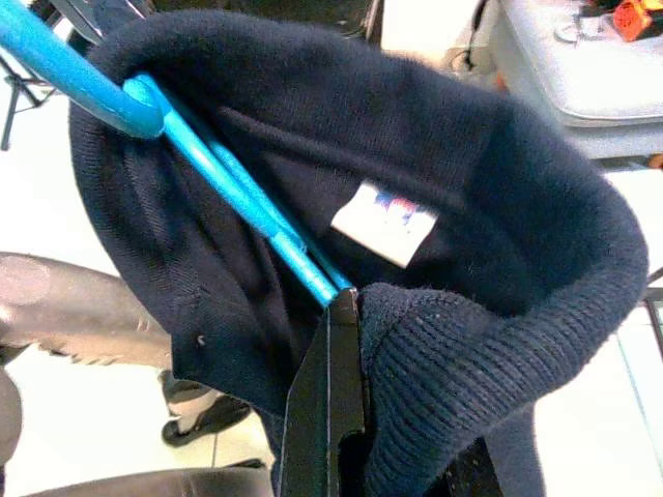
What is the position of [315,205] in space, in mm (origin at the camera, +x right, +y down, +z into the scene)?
(-4, -12, 128)

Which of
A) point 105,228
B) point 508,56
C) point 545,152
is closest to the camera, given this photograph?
point 545,152

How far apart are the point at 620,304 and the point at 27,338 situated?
16.95 inches

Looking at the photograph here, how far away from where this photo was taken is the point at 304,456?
0.210 feet

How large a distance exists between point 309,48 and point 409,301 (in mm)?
60

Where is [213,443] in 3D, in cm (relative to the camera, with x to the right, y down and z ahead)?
(-23.5, 40.8, 85.3)

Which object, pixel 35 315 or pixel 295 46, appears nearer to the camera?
pixel 295 46

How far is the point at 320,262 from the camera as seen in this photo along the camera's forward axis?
0.124m

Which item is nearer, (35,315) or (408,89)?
(408,89)

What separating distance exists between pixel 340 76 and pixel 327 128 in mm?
16

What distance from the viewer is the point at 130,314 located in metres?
0.424

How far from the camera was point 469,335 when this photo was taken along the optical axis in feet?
0.206

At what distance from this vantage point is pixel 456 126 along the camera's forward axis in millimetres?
98

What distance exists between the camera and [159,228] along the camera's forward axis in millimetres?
125

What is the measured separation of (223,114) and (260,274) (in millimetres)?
54

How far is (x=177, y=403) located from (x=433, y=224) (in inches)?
23.07

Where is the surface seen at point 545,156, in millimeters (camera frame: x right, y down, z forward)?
(45, -18, 87)

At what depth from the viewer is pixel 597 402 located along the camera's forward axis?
845 mm

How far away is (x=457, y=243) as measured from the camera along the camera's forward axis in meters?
0.116

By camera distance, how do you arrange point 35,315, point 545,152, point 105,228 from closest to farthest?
1. point 545,152
2. point 105,228
3. point 35,315

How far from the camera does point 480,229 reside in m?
0.108

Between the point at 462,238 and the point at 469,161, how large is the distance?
22 millimetres
